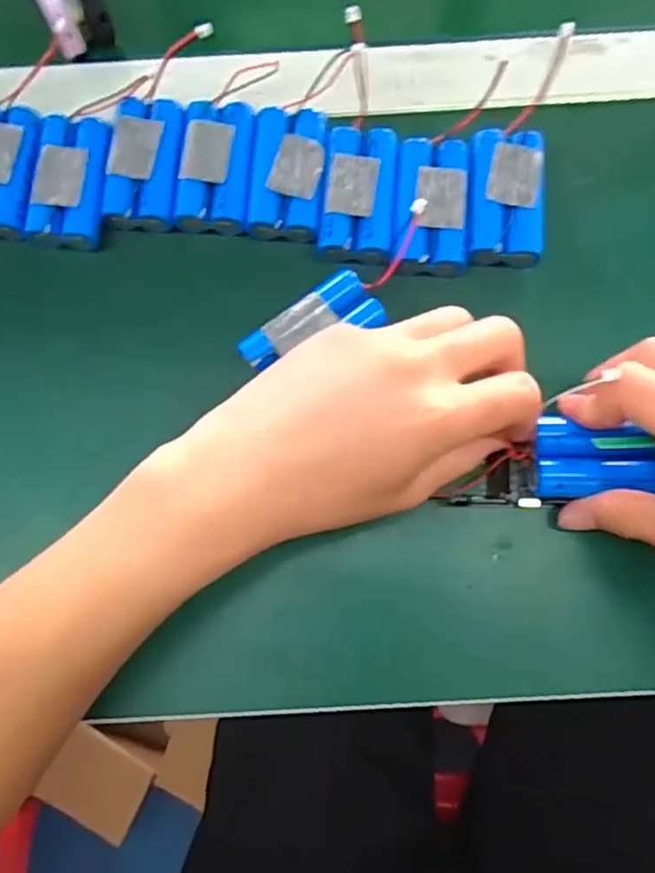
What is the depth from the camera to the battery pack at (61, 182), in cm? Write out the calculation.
Opposite edges: (83, 117), (63, 244)
Physical span across the line of sight ≈ 6.4 cm
Span in the image = √((83 - 63)² + (244 - 117)²) = 129 px
Focal length ≈ 660 px
Depth = focal length × physical span / span in the image = 660 × 6.4 / 129 = 32.7 cm
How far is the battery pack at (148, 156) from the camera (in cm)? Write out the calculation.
Opposite edges: (154, 100), (138, 227)
Physical span across the line of sight ≈ 6.4 cm
Span in the image = √((154 - 138)² + (227 - 100)²) = 128 px
Depth = focal length × physical span / span in the image = 660 × 6.4 / 128 = 33.0 cm
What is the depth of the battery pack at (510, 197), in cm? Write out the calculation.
Opposite edges: (500, 129), (500, 264)
Physical span across the line of sight ≈ 6.7 cm
Span in the image = 264 - 129 = 135 px
Depth = focal length × physical span / span in the image = 660 × 6.7 / 135 = 32.8 cm
